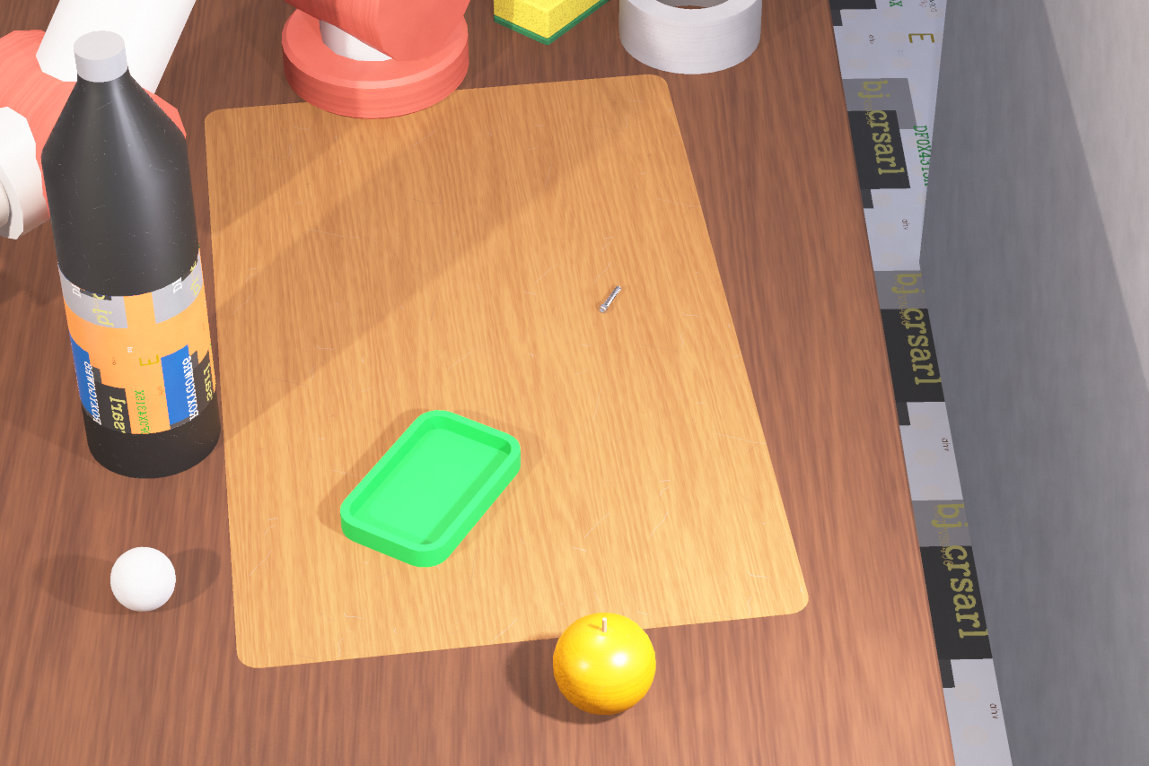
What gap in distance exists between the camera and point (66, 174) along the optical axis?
1.64 metres

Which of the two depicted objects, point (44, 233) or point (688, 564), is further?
point (44, 233)

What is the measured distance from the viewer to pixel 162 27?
1.84 metres

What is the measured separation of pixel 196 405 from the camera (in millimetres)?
1769

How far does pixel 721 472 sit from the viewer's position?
70.54 inches

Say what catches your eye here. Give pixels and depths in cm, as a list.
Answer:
- ball (143, 578): 167.4 cm
- bottle (130, 270): 167.2 cm

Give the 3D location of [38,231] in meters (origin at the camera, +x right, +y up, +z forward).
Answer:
(-0.386, 0.109, 1.980)

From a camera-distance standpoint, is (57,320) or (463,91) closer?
(57,320)

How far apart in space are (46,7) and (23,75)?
373 mm

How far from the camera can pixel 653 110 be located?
2087 millimetres

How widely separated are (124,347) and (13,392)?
0.563ft

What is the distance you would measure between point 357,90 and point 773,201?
324mm

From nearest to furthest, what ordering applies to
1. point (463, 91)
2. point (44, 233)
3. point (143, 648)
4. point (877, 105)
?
point (143, 648) → point (44, 233) → point (463, 91) → point (877, 105)

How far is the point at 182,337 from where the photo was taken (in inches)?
67.97

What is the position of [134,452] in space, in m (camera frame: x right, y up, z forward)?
(-0.284, -0.045, 1.773)

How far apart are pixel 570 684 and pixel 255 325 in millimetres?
425

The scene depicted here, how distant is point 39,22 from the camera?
7.139ft

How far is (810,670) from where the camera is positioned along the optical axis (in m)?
1.66
